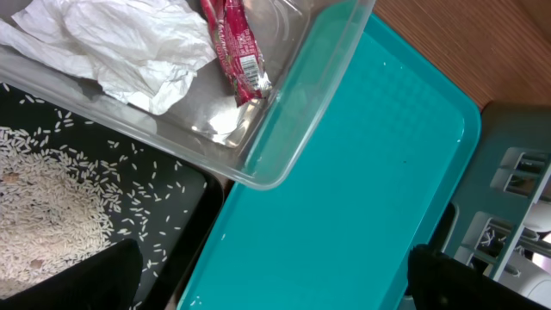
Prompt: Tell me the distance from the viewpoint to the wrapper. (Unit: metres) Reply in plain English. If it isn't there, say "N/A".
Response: 0.235 metres or so.

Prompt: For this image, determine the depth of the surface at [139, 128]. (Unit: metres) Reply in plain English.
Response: Looks like 0.189 metres.

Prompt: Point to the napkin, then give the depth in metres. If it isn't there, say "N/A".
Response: [112, 43], 0.194 metres

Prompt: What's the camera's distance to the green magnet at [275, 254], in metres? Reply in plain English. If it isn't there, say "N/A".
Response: N/A

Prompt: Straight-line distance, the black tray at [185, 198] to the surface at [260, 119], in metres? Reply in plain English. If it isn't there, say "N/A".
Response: About 0.109 metres, straight-line.

